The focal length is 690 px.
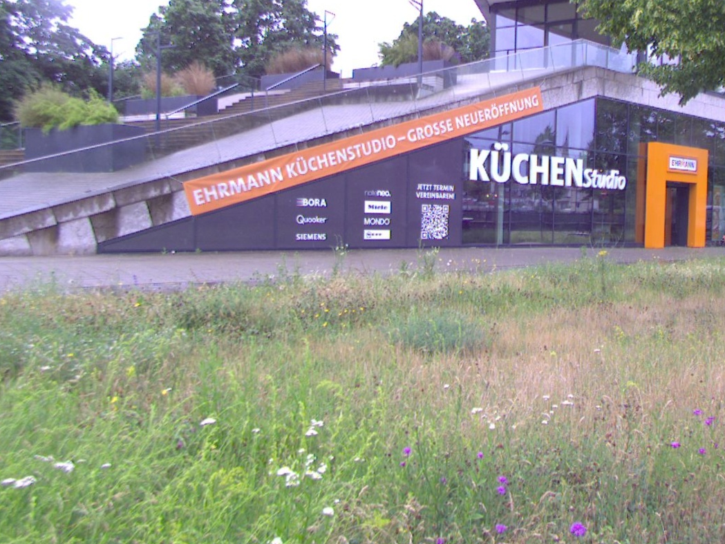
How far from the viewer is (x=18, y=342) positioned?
505 cm

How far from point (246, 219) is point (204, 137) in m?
4.30

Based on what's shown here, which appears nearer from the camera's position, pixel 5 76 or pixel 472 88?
pixel 472 88

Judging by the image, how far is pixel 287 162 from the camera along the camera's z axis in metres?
17.9

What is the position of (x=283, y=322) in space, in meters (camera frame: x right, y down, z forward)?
(-0.75, 0.47, 6.95)

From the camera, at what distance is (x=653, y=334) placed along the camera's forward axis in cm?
604

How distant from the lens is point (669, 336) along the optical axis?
6.40m

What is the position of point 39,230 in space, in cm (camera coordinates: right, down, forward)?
(-668, -87, 1546)

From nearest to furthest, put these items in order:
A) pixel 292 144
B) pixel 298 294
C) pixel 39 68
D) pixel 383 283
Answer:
pixel 298 294
pixel 383 283
pixel 292 144
pixel 39 68

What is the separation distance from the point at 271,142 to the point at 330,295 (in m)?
11.8

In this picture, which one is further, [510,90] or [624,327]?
[510,90]

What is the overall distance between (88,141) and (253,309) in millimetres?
13877

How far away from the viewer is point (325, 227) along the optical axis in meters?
18.6

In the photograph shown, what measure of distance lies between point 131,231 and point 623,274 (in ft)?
35.6

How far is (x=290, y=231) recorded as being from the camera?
18188mm

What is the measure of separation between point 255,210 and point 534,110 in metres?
9.98

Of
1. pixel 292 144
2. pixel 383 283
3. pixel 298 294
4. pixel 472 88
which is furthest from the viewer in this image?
pixel 472 88

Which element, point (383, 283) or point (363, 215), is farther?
point (363, 215)

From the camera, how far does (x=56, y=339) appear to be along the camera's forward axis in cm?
529

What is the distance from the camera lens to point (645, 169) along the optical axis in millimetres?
25495

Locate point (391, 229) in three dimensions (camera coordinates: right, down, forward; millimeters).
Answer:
(859, -1182, 19660)

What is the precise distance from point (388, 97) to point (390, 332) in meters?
17.6

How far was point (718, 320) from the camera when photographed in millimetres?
7505
